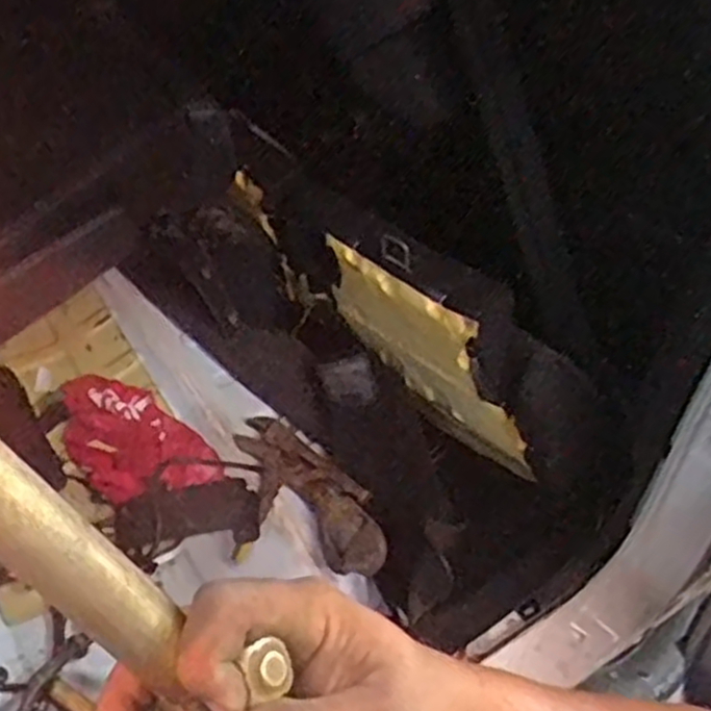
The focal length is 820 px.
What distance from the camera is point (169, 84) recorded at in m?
1.120

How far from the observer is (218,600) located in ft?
0.989

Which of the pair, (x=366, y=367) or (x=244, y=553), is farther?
(x=366, y=367)

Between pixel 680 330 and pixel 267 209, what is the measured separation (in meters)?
0.586

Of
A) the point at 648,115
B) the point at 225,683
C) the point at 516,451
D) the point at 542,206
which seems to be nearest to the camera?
the point at 225,683

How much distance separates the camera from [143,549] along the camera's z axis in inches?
39.84

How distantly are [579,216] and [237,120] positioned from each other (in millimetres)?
474

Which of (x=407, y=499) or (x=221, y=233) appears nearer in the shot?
(x=407, y=499)

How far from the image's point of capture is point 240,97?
3.537 feet

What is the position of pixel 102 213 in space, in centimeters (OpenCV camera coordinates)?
(-39.8, -22.3, 128.5)

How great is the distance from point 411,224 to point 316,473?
0.355 meters

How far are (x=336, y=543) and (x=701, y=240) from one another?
54.3cm

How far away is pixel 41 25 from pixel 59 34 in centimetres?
3.1

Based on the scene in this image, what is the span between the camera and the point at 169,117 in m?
1.155

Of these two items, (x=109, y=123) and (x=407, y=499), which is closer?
(x=407, y=499)

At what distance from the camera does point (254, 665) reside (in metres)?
0.305

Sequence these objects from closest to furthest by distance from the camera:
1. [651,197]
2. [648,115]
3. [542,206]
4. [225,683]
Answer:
1. [225,683]
2. [648,115]
3. [651,197]
4. [542,206]

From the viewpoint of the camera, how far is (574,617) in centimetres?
113.2

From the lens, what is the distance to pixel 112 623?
0.295 meters

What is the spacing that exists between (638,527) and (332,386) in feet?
1.548

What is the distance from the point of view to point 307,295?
121.1 cm

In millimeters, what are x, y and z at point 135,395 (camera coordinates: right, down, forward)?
(-316, 57, 1176)

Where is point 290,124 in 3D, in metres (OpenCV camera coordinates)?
(-0.085, -0.306, 1.083)
